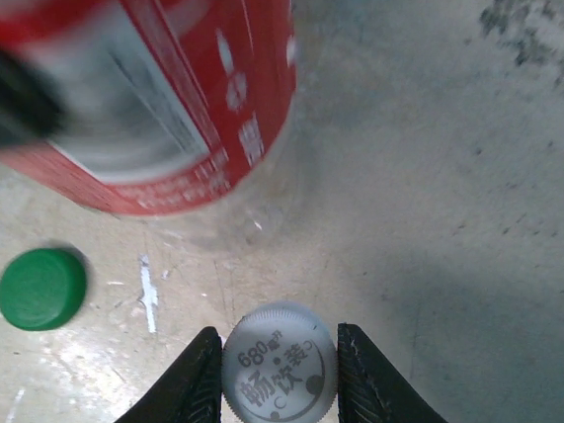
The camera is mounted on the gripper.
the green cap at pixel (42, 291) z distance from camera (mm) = 182
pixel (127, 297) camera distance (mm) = 190
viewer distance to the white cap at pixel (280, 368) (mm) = 92
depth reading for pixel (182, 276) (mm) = 191
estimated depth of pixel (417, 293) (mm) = 185
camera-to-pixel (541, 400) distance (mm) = 172
